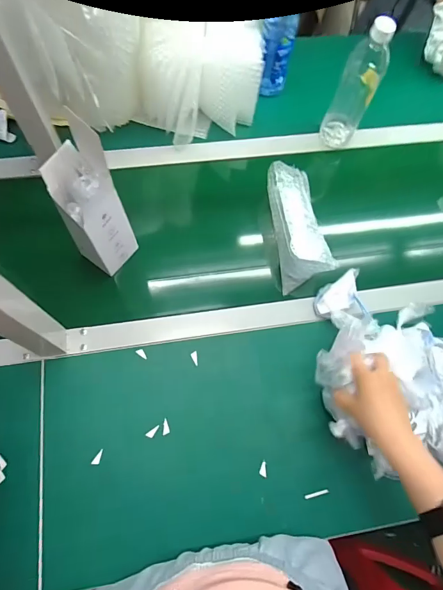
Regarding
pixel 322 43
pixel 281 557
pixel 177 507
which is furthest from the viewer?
pixel 322 43

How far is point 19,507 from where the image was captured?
18.80 inches

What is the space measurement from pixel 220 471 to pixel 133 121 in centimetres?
64.5

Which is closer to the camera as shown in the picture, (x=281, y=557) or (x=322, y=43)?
(x=281, y=557)

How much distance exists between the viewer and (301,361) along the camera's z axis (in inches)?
22.34

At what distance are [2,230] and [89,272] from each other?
6.68 inches

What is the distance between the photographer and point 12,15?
0.465m

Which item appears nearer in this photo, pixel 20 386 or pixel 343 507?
pixel 343 507

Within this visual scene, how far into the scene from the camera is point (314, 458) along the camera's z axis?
517 mm

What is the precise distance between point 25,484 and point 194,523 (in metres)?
0.238

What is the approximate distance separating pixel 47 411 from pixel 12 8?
0.537 metres

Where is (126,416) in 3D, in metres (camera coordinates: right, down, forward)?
(-0.143, 0.184, 0.546)

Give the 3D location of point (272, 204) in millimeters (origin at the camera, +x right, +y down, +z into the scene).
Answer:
(88, -157, 627)

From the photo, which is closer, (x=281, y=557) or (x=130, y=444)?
(x=281, y=557)

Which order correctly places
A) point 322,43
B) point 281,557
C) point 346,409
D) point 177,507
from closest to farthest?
point 281,557
point 346,409
point 177,507
point 322,43

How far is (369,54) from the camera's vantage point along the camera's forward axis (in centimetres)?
58.3

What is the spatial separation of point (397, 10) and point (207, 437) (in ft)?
3.339

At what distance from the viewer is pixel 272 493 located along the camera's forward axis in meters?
0.514

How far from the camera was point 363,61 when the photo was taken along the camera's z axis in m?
0.596

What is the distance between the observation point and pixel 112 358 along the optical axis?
1.809 ft

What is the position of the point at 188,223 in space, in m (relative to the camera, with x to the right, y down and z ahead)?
(-0.092, -0.200, 1.008)

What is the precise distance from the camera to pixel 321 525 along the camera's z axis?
484 mm

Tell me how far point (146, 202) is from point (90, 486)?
618 mm
